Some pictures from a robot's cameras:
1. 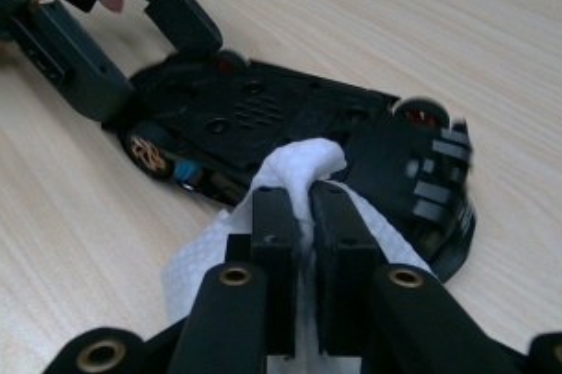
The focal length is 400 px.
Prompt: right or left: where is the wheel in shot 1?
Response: left

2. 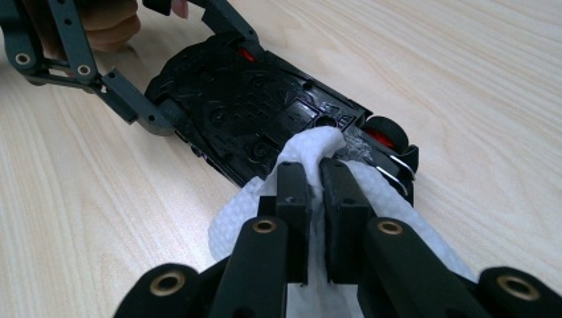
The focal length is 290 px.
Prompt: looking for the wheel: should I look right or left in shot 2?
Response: right

